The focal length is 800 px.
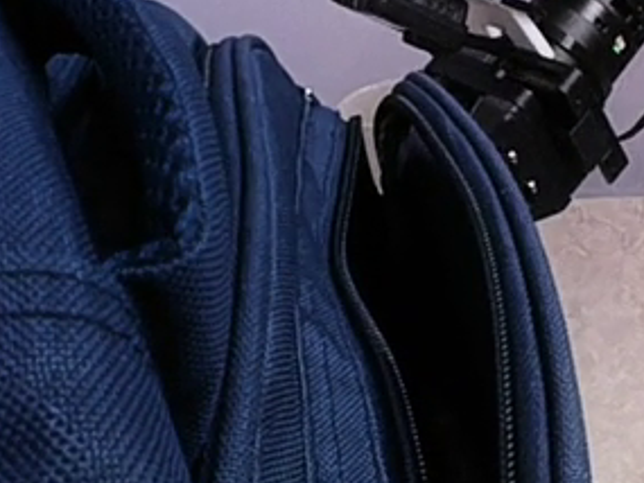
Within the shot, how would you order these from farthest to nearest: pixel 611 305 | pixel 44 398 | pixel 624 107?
pixel 624 107 → pixel 611 305 → pixel 44 398

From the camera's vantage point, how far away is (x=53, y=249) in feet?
0.252

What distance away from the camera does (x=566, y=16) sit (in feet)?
1.106

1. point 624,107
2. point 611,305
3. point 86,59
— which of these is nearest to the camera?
point 86,59

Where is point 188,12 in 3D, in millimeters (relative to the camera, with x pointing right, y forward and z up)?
(-149, 885, 264)

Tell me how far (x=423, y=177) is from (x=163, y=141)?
0.062 metres

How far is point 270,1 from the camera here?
0.841m

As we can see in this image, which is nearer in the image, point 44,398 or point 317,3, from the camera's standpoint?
point 44,398

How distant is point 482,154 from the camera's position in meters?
0.136

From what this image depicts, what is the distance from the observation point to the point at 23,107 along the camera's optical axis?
93 millimetres

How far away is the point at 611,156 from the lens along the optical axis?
0.343 metres

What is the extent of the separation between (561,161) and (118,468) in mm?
312

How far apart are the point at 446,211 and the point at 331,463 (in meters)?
0.047

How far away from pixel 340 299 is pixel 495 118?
21.7cm

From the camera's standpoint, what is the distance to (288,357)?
0.358 ft

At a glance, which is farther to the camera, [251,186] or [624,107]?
[624,107]

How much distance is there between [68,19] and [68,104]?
13 millimetres

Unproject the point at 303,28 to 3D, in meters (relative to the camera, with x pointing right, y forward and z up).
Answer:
(-0.016, 0.847, 0.230)

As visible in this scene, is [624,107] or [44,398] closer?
[44,398]

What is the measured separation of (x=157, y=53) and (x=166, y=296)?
32 mm

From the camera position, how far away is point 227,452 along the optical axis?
9.1 cm

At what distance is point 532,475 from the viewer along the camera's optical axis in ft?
0.332

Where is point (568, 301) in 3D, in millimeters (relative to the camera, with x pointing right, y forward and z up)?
(207, 648, -50)
